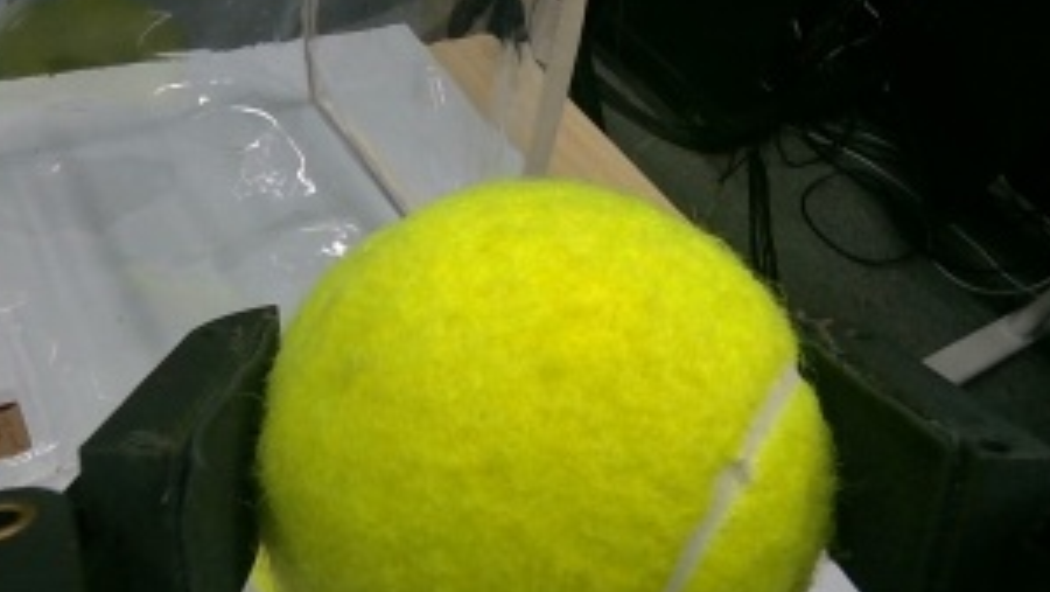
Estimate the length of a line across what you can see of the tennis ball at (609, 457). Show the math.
Physical size ≈ 6.0 cm
Edge pixels: (260, 457), (831, 457)
Size in the image = 831 − 260 = 571 px
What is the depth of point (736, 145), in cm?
167.4
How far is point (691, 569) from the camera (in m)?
0.07
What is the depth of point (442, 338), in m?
0.07
